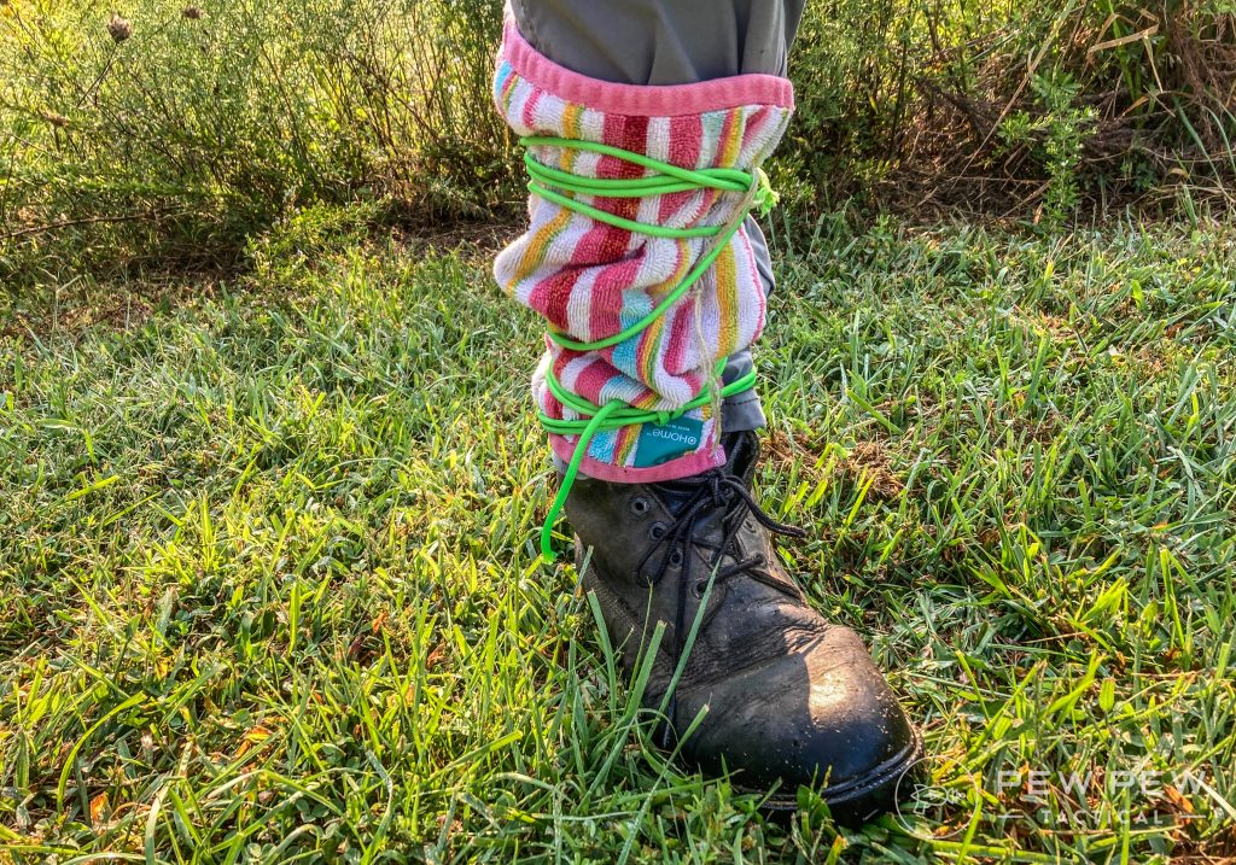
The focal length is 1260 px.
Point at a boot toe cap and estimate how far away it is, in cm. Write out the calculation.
Pixel: (811, 724)
Edges: (680, 707), (915, 731)
Apparent size = √((915 - 680)² + (731 - 707)²) = 236 px
True size ≈ 12.4 cm
Depth = focal length · true size / apparent size = 1260 · 12.4 / 236 = 66.2 cm
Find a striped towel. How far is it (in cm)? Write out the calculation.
Pixel: (634, 262)
Edges: (630, 88), (649, 480)
Apparent size = √((649 - 630)² + (480 - 88)²) = 392 px
True size ≈ 21.3 cm
Depth = focal length · true size / apparent size = 1260 · 21.3 / 392 = 68.5 cm
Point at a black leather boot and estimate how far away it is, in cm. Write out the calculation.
Pixel: (740, 641)
Edges: (581, 477), (878, 811)
Apparent size = √((878 - 581)² + (811 - 477)²) = 447 px
True size ≈ 25.2 cm
Depth = focal length · true size / apparent size = 1260 · 25.2 / 447 = 71.0 cm
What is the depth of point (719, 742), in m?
0.672
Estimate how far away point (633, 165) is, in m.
0.651
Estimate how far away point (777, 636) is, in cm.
70.6
